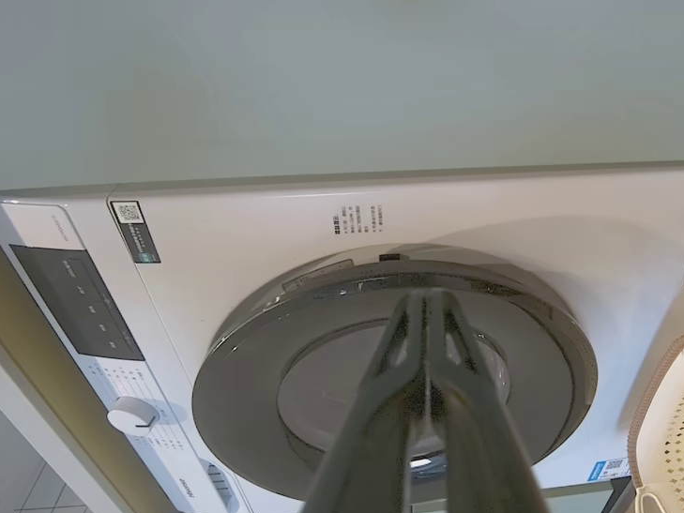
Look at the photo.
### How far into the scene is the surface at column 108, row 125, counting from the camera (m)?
Around 0.369 m.

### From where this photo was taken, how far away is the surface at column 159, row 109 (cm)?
That's 36.2 cm.

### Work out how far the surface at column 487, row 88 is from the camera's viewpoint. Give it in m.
I'd say 0.345 m.

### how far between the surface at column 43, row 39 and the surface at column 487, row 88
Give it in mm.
Looks like 311 mm.

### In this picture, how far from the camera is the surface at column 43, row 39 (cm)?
Estimated at 33.4 cm.

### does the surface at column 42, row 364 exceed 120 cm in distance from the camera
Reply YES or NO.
NO

